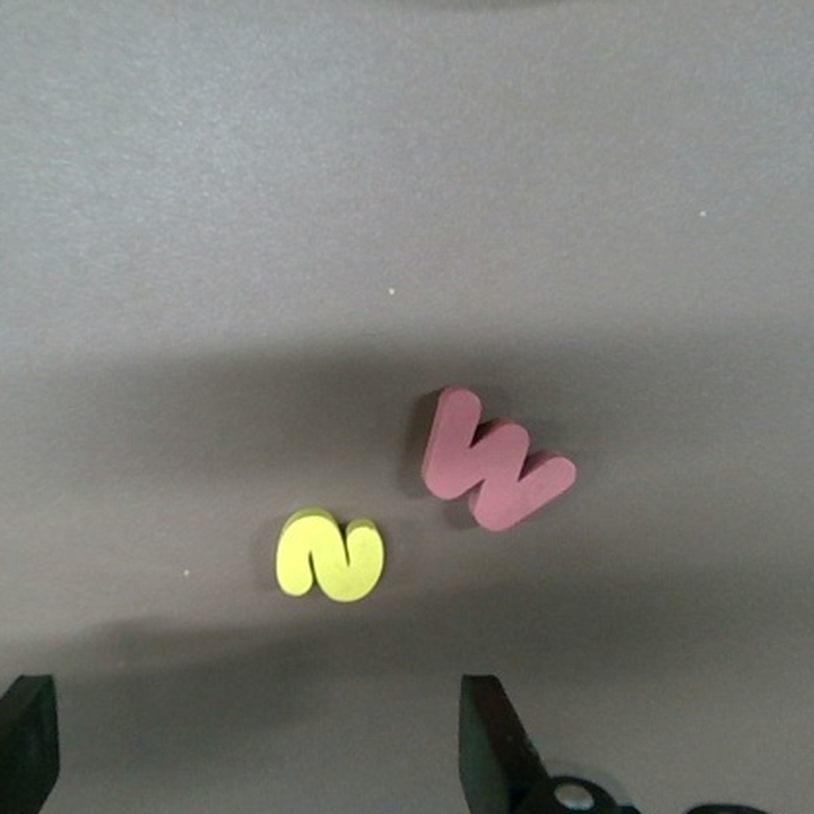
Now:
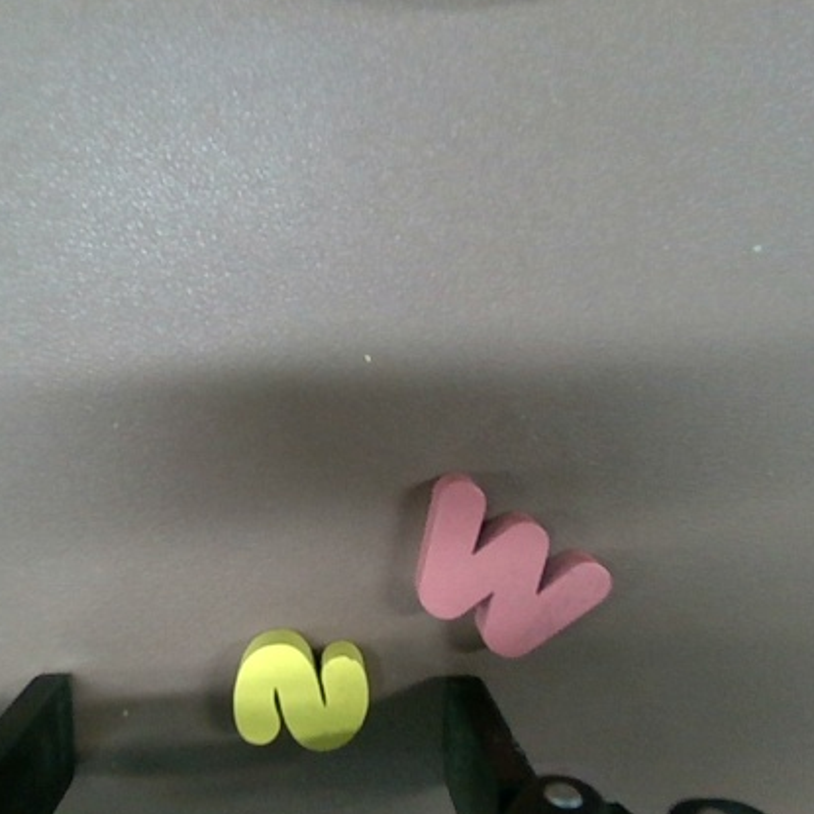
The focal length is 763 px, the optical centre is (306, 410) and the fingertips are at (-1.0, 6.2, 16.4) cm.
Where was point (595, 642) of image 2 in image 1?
[561, 522]
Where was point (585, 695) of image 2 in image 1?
[552, 565]
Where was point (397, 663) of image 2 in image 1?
[406, 536]
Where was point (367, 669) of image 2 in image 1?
[382, 538]
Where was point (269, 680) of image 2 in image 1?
[304, 545]
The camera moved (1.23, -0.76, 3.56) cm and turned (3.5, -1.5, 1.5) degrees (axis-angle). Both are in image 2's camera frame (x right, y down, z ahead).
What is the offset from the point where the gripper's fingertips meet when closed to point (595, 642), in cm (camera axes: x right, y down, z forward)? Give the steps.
In image 1: (561, 522)
Lens distortion: small
With the camera's turn undone = (561, 522) rotated by (-3.5, 1.5, -1.5) degrees = (590, 564)
Disparity in y = 564 - 642 = -78 px
Pixels from centre = 564 - 410 = 154 px
Depth = (focal length · move down - pixels from centre · move ahead) / disparity = (763 · (-0.76) - 154 · 3.56) / (-78) = (-579.88 - 548.24) / (-78) = -1128.12 / (-78) = 14.5 cm
Right of the camera = (x - centre x) · depth / focal length = (595 - 306) · 14.5 / 763 = 5.5 cm
Down from the camera = (y - centre y) · depth / focal length = (642 - 410) · 14.5 / 763 = 4.4 cm
From the fingertips = (right, down, depth) - fingertips = (5.5, 4.4, 14.5) - (-1.0, 6.2, 16.4) = (6.5, -1.8, -1.9) cm
Between the fingers? no
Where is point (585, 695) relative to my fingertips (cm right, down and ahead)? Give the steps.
In image 1: (552, 565)
Lens distortion: small
With the camera's turn undone = (552, 565) rotated by (-3.5, 1.5, -1.5) degrees = (583, 609)
Disparity in y = 609 - 695 = -86 px
Pixels from centre = 609 - 410 = 199 px
Depth = (focal length · move down - pixels from centre · move ahead) / disparity = (763 · (-0.76) - 199 · 3.56) / (-86) = (-579.88 - 708.44) / (-86) = -1288.32 / (-86) = 15.0 cm
Right of the camera = (x - centre x) · depth / focal length = (585 - 306) · 15.0 / 763 = 5.5 cm
Down from the camera = (y - centre y) · depth / focal length = (695 - 410) · 15.0 / 763 = 5.6 cm
From the fingertips = (right, down, depth) - fingertips = (5.5, 5.6, 15.0) - (-1.0, 6.2, 16.4) = (6.5, -0.6, -1.4) cm
Between the fingers? no
